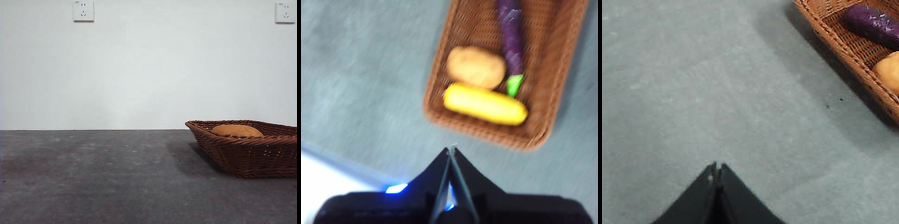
Q1. distance camera the purple eggplant seen at x=884, y=28
A. 1928 millimetres
B. 1094 millimetres
C. 620 millimetres
D. 3398 millimetres
A1. C.

Q2. distance camera the spot at x=769, y=222
A. 10 millimetres
B. 94 millimetres
C. 44 millimetres
D. 21 millimetres
A2. B.

Q3. distance camera the bench seen at x=602, y=76
A. 419 millimetres
B. 294 millimetres
C. 852 millimetres
D. 597 millimetres
A3. D.

Q4. distance camera the spot at x=616, y=167
A. 918 millimetres
B. 523 millimetres
A4. B.

Q5. distance camera the spot at x=658, y=196
A. 277 millimetres
B. 507 millimetres
C. 151 millimetres
A5. B.

Q6. distance camera the spot at x=873, y=7
A. 204 millimetres
B. 438 millimetres
C. 642 millimetres
D. 299 millimetres
A6. C.

Q7. depth from camera for the spot at x=823, y=117
A. 266 millimetres
B. 56 millimetres
C. 122 millimetres
D. 580 millimetres
A7. D.

